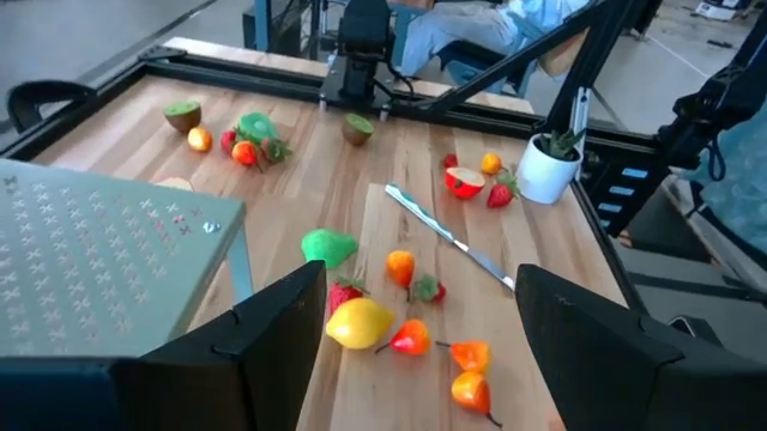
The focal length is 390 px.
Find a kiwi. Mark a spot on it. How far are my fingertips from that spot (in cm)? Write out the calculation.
Where the fingertips would meet: pixel (421, 286), depth ≈ 11.0 cm
Kiwi: pixel (185, 111), depth ≈ 53.5 cm
Forward = object depth - fingertip depth = 53.5 - 11.0 = 42.5 cm
Right of the fingertips ≈ -28.9 cm
Down from the fingertips ≈ -16.7 cm
Distance = sqrt(forward^2 + right^2 + down^2) = sqrt(42.5^2 + (-28.9)^2 + (-16.7)^2) = 54.0 cm
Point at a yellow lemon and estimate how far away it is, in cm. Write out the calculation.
Pixel: (357, 325)
Opposite edges: (344, 345), (374, 302)
Size in the image = sqrt((374 - 344)^2 + (345 - 302)^2) = 52 px
True size ≈ 4.5 cm
Distance = focal length * true size / size in the image = 390 * 4.5 / 52 = 33.8 cm
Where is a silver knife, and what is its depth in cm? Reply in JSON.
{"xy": [403, 198], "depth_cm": 50.9}
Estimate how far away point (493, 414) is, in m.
0.325
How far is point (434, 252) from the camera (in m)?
0.457
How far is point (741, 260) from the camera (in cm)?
189.1
